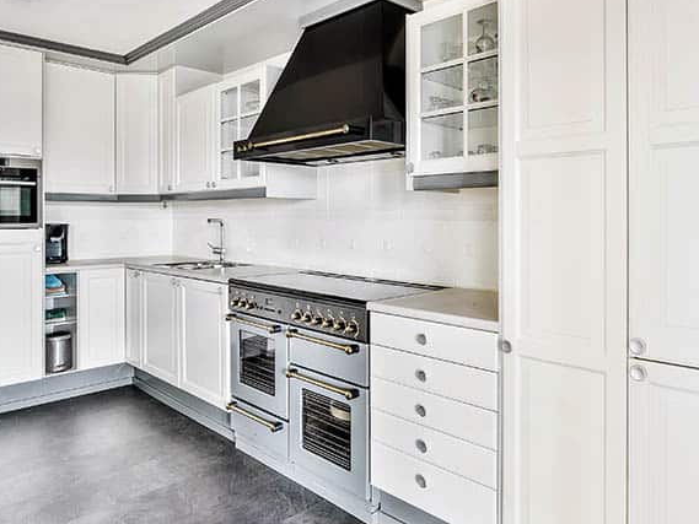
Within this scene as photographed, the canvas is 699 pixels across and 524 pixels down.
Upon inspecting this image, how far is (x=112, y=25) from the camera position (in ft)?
11.9

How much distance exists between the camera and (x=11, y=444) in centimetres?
353

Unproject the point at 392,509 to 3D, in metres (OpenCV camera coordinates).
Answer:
(0.19, 1.05, 2.38)

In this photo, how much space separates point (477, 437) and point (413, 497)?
45 cm

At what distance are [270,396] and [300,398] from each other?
262 mm

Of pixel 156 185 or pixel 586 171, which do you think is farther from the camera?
pixel 156 185

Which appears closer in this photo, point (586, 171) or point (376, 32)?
point (586, 171)

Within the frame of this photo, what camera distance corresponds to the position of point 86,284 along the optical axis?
4299 millimetres

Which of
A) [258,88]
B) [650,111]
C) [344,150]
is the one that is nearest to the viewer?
[650,111]

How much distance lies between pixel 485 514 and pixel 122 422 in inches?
107

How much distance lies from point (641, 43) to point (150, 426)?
11.6 feet

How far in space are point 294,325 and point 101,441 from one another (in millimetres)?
1597

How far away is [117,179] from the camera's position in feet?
15.1

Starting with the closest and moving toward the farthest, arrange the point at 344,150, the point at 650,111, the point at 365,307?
1. the point at 650,111
2. the point at 365,307
3. the point at 344,150

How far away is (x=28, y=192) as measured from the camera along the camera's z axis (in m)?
4.01

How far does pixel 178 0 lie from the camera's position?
317cm

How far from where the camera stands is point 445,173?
2.32m

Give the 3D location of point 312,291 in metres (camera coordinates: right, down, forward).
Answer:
(-0.17, 0.14, 2.68)

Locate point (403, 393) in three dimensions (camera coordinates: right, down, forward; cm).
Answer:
(22, 52, 220)

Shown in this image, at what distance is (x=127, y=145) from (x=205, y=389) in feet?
7.38

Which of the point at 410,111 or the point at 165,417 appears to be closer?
the point at 410,111

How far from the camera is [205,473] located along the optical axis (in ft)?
9.95

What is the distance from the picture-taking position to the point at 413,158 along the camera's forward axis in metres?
2.46
